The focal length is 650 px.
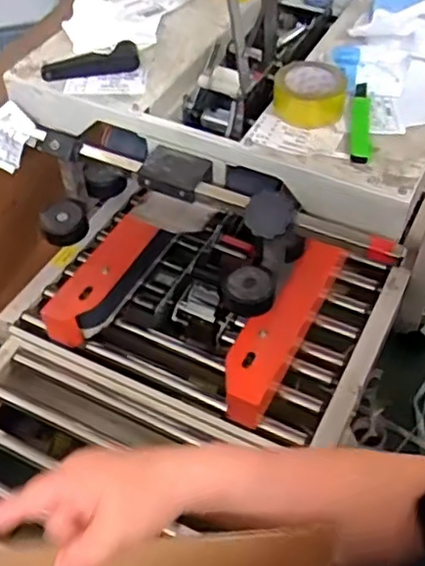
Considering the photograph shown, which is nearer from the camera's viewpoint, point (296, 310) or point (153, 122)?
point (153, 122)

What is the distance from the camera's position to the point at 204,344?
54.29 inches

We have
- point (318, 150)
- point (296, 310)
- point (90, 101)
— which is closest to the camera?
point (318, 150)

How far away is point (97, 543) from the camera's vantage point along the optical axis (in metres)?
0.454

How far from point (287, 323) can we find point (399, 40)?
2.023 feet

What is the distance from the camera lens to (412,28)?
0.943m

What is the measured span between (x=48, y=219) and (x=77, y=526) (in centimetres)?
68.8

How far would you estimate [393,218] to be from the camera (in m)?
0.872

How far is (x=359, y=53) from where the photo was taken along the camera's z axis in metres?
0.994

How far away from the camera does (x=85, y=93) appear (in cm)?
102.0

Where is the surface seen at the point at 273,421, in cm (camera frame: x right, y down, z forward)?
(10.7, 24.4, 115.6)

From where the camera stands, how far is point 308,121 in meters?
0.951

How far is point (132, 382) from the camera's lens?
48.48 inches

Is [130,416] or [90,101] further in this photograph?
[130,416]

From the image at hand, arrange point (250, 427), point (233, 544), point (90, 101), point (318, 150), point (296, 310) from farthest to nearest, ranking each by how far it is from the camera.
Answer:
point (296, 310), point (250, 427), point (90, 101), point (318, 150), point (233, 544)

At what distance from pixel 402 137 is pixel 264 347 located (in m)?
0.490

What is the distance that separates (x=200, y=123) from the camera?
1.116 metres

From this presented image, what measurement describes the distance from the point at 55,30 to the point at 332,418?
82.5 centimetres

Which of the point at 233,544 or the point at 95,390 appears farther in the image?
the point at 95,390

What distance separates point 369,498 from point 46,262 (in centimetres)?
106.3

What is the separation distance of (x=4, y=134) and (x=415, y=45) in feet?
2.176

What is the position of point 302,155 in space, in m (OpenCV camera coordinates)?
(0.127, -0.180, 0.916)

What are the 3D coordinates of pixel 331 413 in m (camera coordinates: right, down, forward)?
(0.209, 0.229, 1.148)
